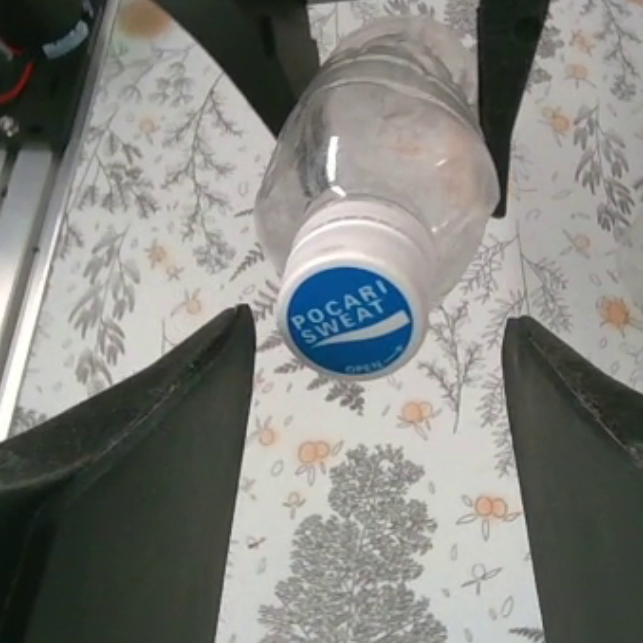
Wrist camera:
Quick one: the blue label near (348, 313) narrower than 5 centimeters? Write 1 for yes and 0 for no. Answer: 1
Does the cap near (359, 266) measure more than 4 centimeters in width? Write 1 for yes and 0 for no. Answer: 0
Considering only the vertical axis of the image, is the blue-labelled bottle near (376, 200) down or up from the blue label? Answer: up
